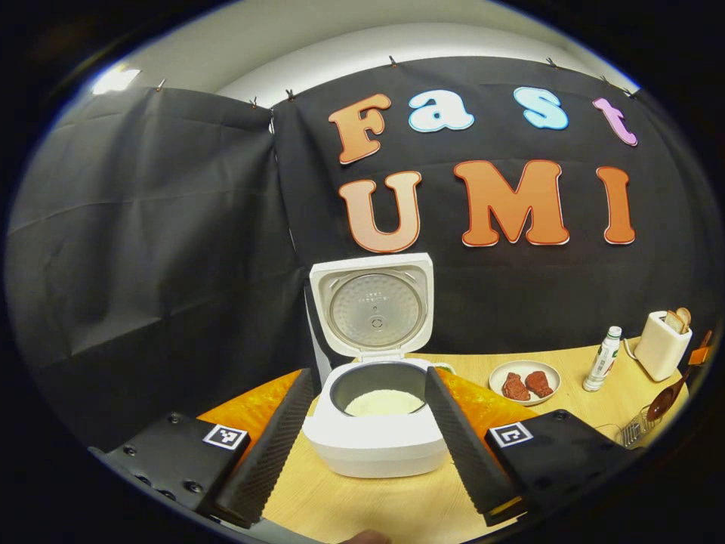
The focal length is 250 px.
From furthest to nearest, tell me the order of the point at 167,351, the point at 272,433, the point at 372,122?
the point at 372,122 → the point at 167,351 → the point at 272,433

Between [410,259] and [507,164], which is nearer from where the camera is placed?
[410,259]

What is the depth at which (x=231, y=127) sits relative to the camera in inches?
31.05

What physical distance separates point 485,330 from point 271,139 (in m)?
1.395

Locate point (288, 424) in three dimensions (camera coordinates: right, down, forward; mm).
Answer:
(-36, 82, 90)

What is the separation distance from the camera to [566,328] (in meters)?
0.558

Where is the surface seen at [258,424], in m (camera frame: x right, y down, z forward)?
(-0.044, 0.072, 0.075)

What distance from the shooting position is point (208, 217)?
0.675m

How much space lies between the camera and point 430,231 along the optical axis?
0.768 metres

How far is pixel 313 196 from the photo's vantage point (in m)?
1.014

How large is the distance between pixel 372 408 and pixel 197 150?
108.6cm

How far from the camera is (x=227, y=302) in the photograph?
72.4 centimetres

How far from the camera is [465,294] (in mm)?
744

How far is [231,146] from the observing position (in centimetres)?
79.7

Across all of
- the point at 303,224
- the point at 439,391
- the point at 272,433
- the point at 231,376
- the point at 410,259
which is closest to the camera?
the point at 272,433

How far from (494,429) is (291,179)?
1182 mm

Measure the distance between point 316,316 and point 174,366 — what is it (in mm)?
706

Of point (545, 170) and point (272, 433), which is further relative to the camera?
point (545, 170)

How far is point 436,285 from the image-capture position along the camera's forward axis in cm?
79.2

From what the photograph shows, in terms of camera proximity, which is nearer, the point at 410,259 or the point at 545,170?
the point at 410,259

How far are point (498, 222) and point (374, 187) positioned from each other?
46.2cm

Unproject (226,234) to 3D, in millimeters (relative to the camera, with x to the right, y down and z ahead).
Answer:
(-478, -151, 743)

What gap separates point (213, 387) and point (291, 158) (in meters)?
1.145
